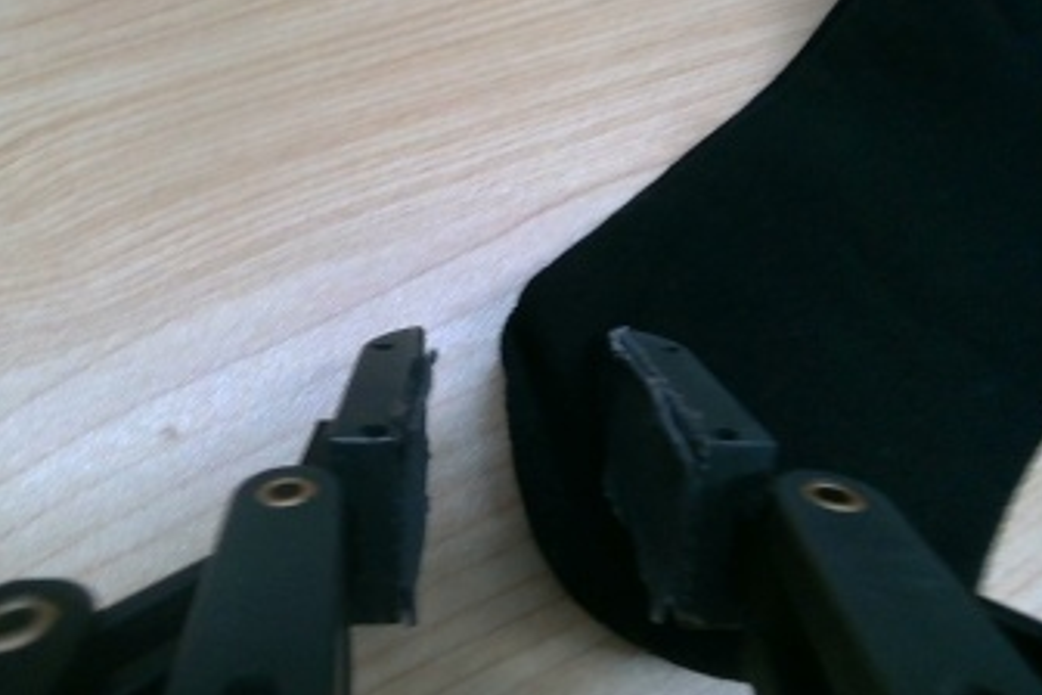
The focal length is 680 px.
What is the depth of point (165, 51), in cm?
14.6
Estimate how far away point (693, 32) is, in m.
0.163
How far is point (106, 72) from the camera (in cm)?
14.2
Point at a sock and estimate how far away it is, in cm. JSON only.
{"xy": [860, 249], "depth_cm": 12.5}
